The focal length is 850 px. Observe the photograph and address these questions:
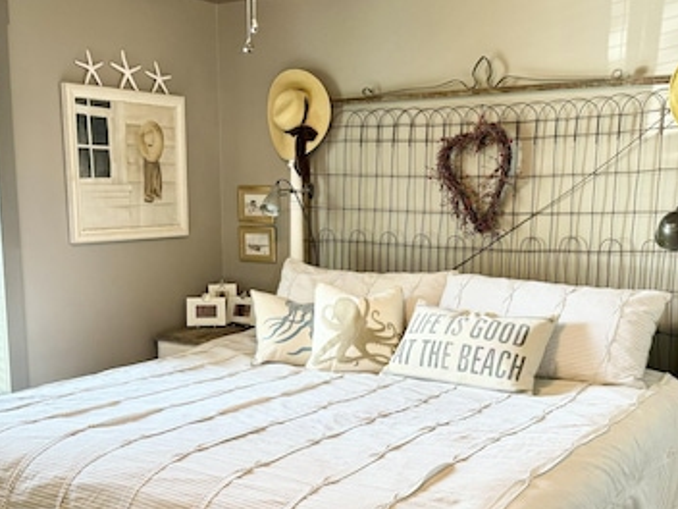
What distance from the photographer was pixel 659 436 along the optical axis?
2587 millimetres

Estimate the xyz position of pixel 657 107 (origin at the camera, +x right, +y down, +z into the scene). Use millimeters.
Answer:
(1233, -564, 3384)

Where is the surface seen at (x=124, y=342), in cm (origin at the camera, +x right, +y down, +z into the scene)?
(-101, 41, 397)

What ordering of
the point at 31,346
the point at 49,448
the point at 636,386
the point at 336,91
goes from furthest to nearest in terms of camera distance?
1. the point at 336,91
2. the point at 31,346
3. the point at 636,386
4. the point at 49,448

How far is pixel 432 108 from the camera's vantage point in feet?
12.8

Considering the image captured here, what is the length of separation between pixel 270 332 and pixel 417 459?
54.2 inches

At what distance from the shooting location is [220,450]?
7.15 ft

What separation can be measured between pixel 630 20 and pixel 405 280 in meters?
1.34

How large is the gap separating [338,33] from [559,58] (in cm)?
108

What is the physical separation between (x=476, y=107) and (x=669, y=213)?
966 millimetres

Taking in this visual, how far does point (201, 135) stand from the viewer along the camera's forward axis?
4.40 m

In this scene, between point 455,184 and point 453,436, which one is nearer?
point 453,436

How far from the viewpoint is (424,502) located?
1826 mm

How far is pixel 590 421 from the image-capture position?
8.20ft

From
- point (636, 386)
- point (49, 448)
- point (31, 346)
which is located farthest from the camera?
point (31, 346)

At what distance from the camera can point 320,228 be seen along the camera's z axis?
4233 millimetres

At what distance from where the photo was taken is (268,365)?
3318 millimetres

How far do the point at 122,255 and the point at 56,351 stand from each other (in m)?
0.56

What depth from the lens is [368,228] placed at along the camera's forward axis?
409 cm

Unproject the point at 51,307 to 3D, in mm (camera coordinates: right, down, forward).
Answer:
(-1226, 228, 3603)

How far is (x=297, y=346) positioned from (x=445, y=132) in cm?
122
